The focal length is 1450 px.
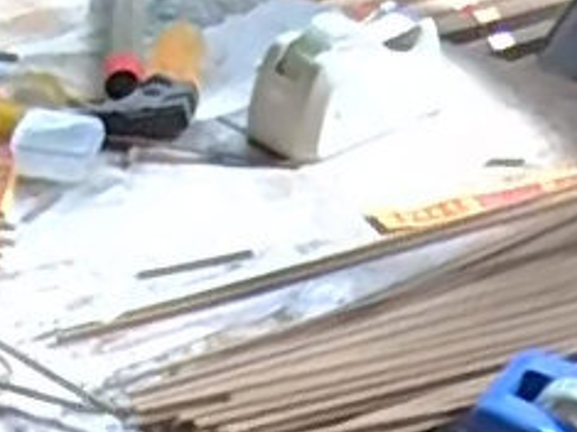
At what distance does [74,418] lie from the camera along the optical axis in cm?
61.2

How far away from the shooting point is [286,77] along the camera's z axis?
2.628 ft

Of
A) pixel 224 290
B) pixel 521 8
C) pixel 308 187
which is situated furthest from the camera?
pixel 521 8

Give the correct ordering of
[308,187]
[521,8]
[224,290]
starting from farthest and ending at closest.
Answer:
1. [521,8]
2. [308,187]
3. [224,290]

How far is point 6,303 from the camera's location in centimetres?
67.9

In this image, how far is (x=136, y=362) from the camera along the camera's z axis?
646 millimetres

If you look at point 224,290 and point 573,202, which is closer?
point 224,290

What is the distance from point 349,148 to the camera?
796 millimetres

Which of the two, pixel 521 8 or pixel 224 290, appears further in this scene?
pixel 521 8

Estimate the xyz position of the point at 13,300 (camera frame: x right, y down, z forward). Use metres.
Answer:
(-0.131, 0.040, 0.679)

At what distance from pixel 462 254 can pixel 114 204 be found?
184mm

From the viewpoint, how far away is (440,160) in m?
0.81

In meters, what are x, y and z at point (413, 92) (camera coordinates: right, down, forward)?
(0.071, -0.070, 0.834)

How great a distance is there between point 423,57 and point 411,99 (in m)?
0.03

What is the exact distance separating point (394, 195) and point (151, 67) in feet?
0.62

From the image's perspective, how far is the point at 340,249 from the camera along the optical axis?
736mm

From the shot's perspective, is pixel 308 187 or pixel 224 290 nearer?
pixel 224 290

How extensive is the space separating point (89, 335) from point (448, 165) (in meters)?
0.24

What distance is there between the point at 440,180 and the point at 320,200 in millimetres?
69

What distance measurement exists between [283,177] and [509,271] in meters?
0.14

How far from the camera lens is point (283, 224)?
748mm

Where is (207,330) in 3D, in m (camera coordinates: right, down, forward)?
(-0.038, 0.053, 0.668)

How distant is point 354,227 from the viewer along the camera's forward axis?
0.75 m
